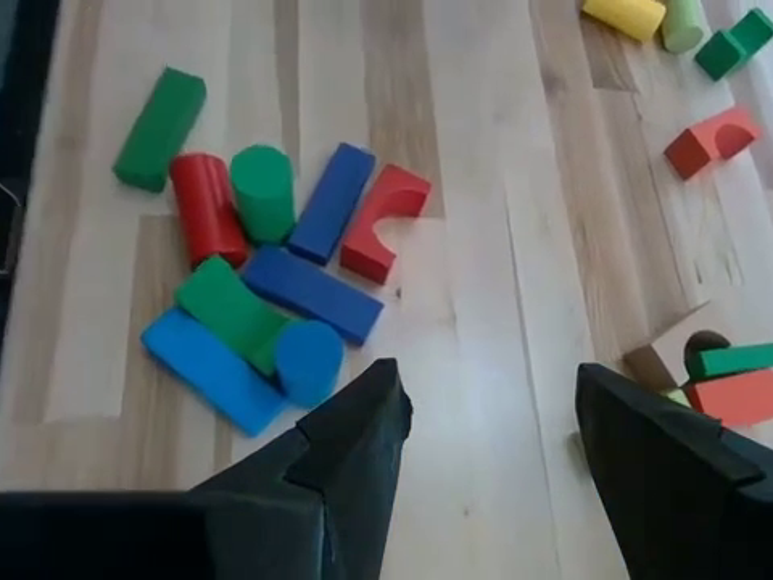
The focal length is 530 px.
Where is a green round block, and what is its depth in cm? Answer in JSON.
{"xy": [261, 166], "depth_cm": 25.3}
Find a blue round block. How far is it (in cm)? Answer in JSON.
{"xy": [311, 347], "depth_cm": 22.9}
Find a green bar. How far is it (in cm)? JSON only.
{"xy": [165, 123], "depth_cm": 29.7}
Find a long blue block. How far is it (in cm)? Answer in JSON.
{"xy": [329, 210], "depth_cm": 30.3}
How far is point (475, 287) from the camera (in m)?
0.325
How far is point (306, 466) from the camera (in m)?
0.063
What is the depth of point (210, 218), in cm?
27.3
